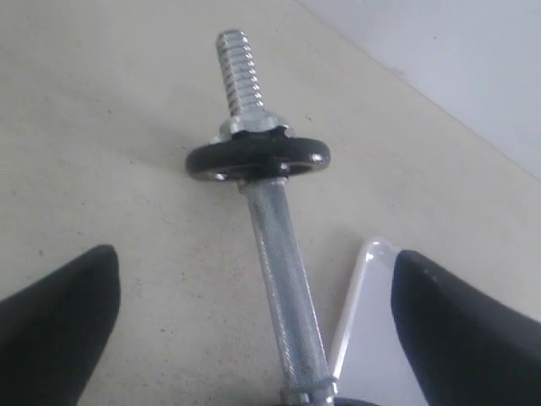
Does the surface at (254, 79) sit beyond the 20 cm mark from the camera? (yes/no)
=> Yes
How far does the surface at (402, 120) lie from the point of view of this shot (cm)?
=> 51.2 cm
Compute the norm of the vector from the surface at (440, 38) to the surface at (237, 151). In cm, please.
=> 37.2 cm
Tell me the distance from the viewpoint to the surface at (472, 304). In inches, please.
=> 3.4 in
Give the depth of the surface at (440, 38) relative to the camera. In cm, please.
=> 48.8 cm
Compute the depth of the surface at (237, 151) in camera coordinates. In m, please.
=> 0.226 m
